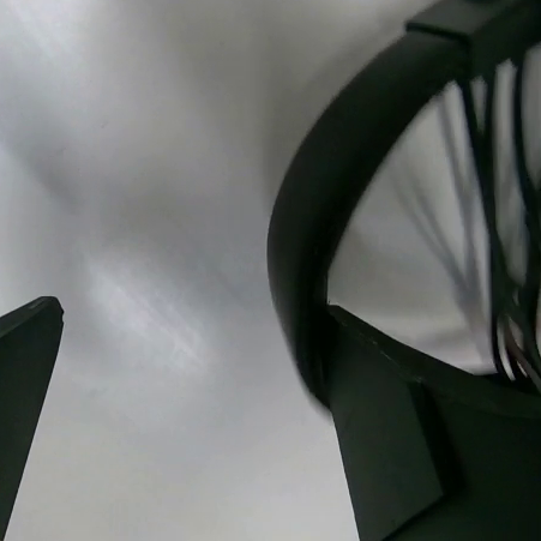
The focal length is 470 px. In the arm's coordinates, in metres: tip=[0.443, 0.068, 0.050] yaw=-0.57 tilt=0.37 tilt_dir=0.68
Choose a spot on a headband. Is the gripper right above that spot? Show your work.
Headband: at (319, 205)
Where the gripper would land: (178, 250)
Offset right in the image ≈ 0.034 m
Offset up in the image ≈ 0.040 m
Image right, in the arm's axes = (cos(yaw), sin(yaw)) = (cos(-0.57), sin(-0.57)) = (0.842, -0.540)
Image up, in the arm's axes = (-sin(yaw), cos(yaw)) = (0.540, 0.842)
Move = offset right × image right + offset up × image up = 0.034 × (0.842, -0.540) + 0.040 × (0.540, 0.842) = (0.050, 0.015) m
New position = tip + move = (0.443, 0.068) + (0.050, 0.015) = (0.493, 0.083) m
Length of the move = √(0.050² + 0.015²) = 0.052 m
Lined up (within 0.02 m)? 0.052 ≥ 0.02, so no
